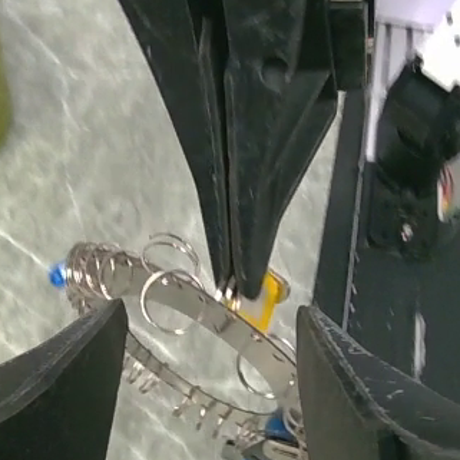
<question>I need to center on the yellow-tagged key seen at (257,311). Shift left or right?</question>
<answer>Right, that's it.</answer>
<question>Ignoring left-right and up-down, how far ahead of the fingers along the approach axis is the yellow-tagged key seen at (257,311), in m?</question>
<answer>Roughly 0.028 m ahead of the tips.</answer>
